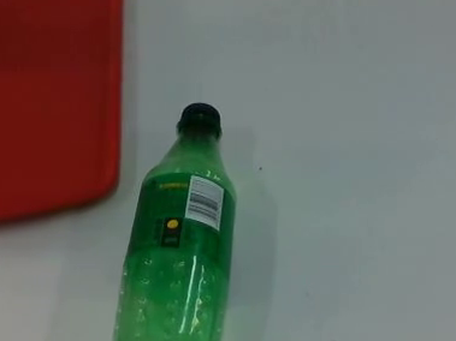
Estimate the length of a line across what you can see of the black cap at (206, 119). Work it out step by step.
Real size ≈ 2.7 cm
Endpoints: (182, 116), (220, 121)
Size in pixels = sqrt((220 - 182)^2 + (121 - 116)^2) = 38 px
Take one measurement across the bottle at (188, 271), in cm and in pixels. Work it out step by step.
Real size ≈ 6.0 cm
Endpoints: (125, 261), (228, 278)
Size in pixels = sqrt((228 - 125)^2 + (278 - 261)^2) = 104 px
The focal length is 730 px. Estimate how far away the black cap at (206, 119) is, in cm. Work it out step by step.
Depth = focal length * real size / size in pixels = 730 * 2.7 / 38 = 51.9 cm
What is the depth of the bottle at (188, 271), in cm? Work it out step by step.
Depth = focal length * real size / size in pixels = 730 * 6.0 / 104 = 42.1 cm
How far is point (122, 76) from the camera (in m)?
0.590
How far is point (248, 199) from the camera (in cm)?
51.2
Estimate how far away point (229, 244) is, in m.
0.447
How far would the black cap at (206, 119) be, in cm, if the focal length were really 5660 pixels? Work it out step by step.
Depth = focal length * real size / size in pixels = 5660 * 2.7 / 38 = 402.2 cm
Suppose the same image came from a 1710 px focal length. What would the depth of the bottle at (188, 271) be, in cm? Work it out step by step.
Depth = focal length * real size / size in pixels = 1710 * 6.0 / 104 = 98.7 cm
